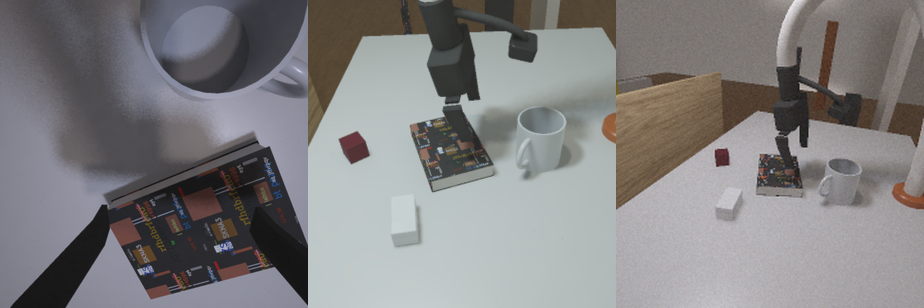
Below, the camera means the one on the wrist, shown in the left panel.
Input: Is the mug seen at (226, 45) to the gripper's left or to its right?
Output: Right
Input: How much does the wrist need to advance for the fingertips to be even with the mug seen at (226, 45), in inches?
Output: 3.3 inches
